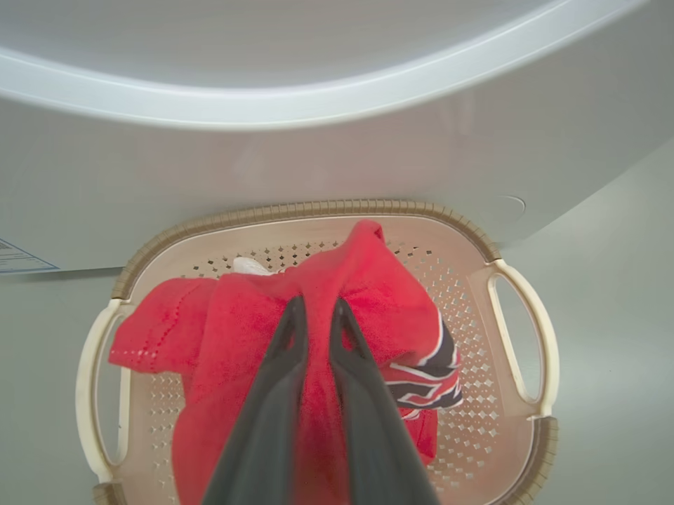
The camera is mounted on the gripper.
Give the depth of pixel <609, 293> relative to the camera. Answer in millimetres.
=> Roughly 386 mm from the viewpoint.
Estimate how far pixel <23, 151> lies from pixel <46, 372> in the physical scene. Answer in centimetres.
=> My estimate is 24 cm.
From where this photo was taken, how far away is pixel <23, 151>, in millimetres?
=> 152 mm, roughly.
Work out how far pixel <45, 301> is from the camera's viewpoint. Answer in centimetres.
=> Around 31 cm.
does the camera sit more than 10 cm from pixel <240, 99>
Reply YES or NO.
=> YES
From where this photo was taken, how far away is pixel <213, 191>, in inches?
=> 8 in, roughly.
